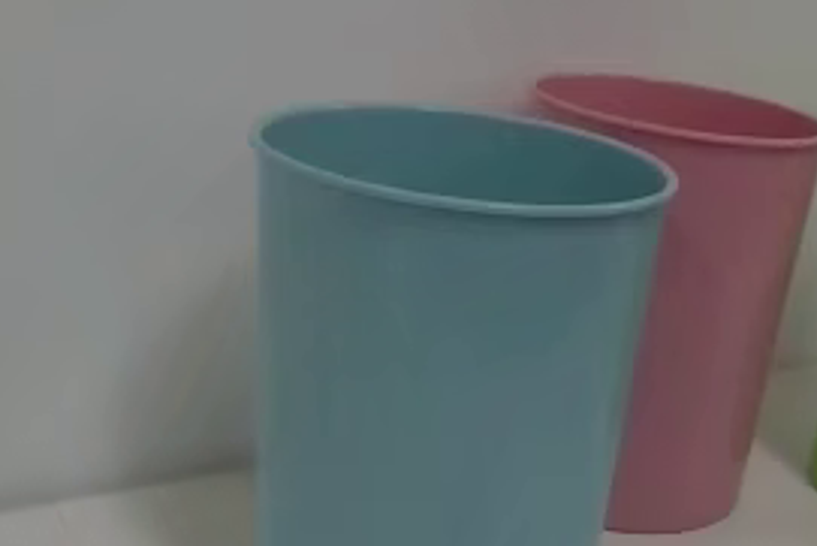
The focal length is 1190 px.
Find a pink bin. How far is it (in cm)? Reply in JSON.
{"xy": [728, 251], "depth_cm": 54.4}
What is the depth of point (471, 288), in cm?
37.8
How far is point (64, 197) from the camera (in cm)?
50.4
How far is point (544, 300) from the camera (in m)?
0.389
